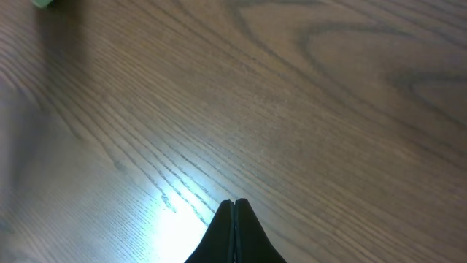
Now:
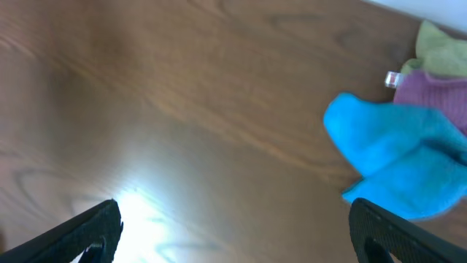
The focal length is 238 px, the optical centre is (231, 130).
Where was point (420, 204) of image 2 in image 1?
out of view
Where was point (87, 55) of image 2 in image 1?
[91, 109]
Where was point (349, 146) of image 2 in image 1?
out of view
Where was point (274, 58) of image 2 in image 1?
[397, 160]
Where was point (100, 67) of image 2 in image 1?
[105, 130]
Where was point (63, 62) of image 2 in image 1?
[64, 115]
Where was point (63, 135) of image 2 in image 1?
[57, 218]
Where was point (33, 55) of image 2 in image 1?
[33, 101]
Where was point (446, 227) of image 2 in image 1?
out of view
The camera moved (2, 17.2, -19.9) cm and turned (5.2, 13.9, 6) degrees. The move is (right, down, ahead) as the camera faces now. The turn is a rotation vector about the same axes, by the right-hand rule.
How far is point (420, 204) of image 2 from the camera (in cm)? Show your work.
In image 1: out of view, so can't triangulate
Estimated depth ≈ 35.0 cm
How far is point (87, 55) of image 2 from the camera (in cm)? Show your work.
In image 1: (91, 109)
Lens distortion: small
Without the rotation = (91, 109) rotated by (-5.2, -13.9, -6) degrees = (-2, 150)
Disparity in y = 150 − 55 = 95 px
Pixels from centre = 150 − 130 = 20 px
Depth = (focal length × move down − pixels from centre × move ahead) ÷ disparity = (238 × 17.2 − 20 × (-19.9)) ÷ 95 = (4093.6 − (-398)) ÷ 95 = 4491.6 ÷ 95 = 47.3 cm
